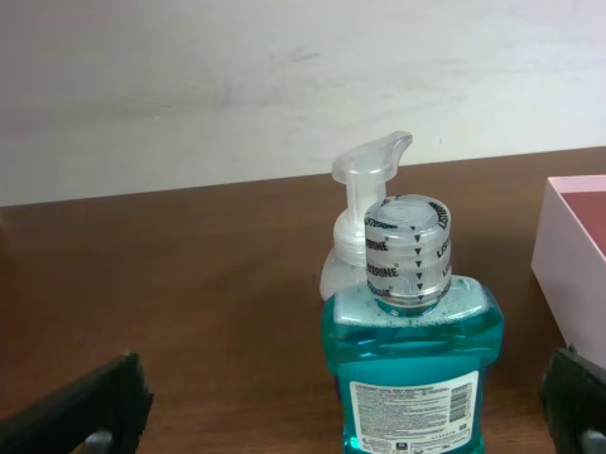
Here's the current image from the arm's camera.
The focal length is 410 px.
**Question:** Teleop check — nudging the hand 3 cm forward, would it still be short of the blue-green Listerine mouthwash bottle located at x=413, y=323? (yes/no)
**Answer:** yes

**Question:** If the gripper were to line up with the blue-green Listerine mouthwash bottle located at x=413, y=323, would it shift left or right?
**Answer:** right

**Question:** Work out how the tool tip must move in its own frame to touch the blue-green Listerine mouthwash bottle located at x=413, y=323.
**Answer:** right by 2.5 cm; down by 2.9 cm; forward by 5.3 cm

